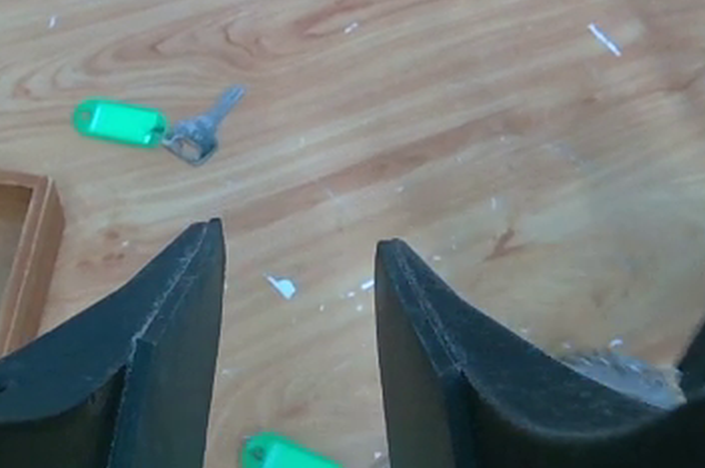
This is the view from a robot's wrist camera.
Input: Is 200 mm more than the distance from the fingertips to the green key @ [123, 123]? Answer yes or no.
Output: No.
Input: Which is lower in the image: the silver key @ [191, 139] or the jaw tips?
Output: The jaw tips.
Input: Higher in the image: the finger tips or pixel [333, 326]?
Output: The finger tips.
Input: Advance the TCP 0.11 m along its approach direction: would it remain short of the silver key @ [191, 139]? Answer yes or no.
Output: Yes.
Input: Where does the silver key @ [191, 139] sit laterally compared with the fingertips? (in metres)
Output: 0.058 m to the left.
